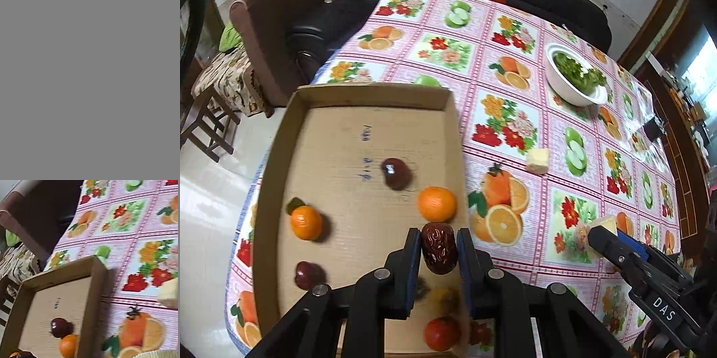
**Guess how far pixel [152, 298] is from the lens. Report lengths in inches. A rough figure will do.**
About 10 inches.

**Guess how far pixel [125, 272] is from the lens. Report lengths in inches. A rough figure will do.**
About 12 inches.

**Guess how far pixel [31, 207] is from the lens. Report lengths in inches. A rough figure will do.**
About 53 inches.

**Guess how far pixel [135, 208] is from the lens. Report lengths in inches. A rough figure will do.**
About 16 inches.

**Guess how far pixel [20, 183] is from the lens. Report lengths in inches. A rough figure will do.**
About 53 inches.

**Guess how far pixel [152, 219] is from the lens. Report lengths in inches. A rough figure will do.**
About 14 inches.

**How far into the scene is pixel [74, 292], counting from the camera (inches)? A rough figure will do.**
About 14 inches.

